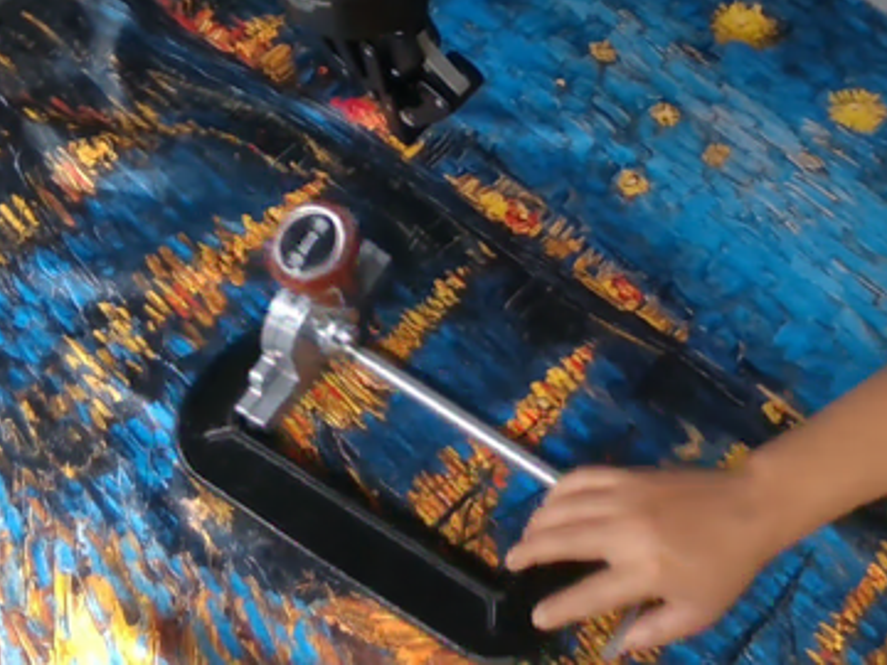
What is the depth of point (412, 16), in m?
0.536
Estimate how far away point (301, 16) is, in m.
0.529
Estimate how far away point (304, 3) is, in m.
0.518
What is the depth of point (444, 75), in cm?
55.8
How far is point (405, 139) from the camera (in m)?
0.648
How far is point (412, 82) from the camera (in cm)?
61.4
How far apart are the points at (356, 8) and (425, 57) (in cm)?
5.0
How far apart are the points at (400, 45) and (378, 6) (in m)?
0.033
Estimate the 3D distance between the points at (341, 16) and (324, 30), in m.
0.017
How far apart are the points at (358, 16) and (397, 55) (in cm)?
4.3
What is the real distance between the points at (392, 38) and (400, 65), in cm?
2.2
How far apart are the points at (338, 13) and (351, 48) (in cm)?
6.9
